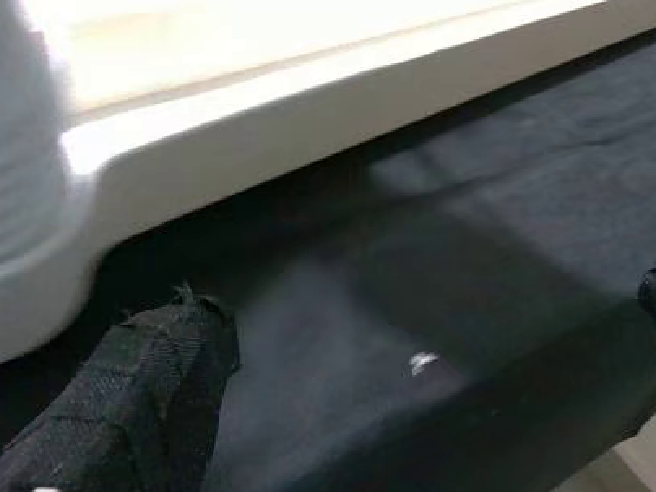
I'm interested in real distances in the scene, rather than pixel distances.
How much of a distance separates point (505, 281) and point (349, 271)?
5.1cm

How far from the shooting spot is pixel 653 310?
99 mm

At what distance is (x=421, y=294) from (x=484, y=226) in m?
0.040

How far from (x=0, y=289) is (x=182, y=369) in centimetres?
7.0

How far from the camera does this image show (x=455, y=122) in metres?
0.245

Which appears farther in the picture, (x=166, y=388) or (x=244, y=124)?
(x=244, y=124)

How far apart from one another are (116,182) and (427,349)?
91 millimetres

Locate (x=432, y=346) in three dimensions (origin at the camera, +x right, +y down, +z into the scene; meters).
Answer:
(0.029, 0.028, 0.181)

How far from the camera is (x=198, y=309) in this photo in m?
0.092

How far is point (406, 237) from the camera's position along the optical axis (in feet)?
0.668

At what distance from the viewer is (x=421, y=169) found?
224mm

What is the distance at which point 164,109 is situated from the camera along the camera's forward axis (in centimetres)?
17.0

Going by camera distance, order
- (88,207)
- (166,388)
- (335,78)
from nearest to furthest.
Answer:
(166,388), (88,207), (335,78)

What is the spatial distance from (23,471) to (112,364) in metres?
0.016

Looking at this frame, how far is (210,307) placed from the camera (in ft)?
0.311

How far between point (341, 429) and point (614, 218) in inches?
5.39

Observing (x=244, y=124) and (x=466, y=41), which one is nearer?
(x=244, y=124)

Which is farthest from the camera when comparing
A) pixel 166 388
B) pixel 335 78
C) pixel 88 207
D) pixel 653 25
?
pixel 653 25

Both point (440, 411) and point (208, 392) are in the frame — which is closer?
point (208, 392)

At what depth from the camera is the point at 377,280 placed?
7.51 inches

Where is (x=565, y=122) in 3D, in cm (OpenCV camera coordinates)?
(9.9, -5.1, 26.4)

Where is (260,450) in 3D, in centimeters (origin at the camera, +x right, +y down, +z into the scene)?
(-1.5, 4.6, 15.0)

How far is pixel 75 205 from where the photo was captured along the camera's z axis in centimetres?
14.8
